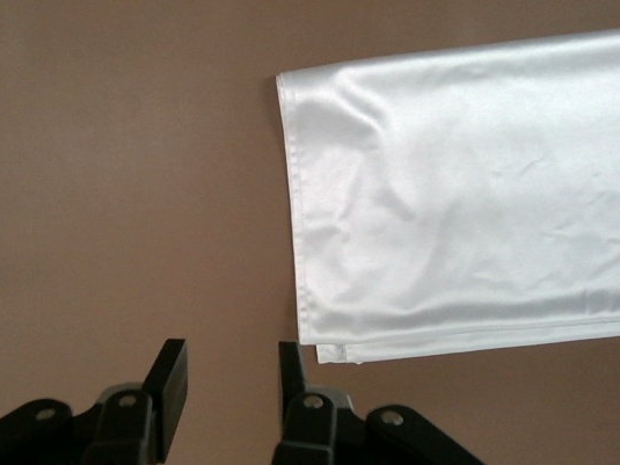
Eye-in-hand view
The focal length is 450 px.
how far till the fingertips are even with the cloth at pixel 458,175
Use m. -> Approx. 0.361 meters.
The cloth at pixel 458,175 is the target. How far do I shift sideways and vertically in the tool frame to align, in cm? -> Right: 23.9 centimeters and up: 7.0 centimeters.
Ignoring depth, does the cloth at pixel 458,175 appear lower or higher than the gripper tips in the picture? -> Higher.
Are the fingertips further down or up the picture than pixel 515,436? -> Up.
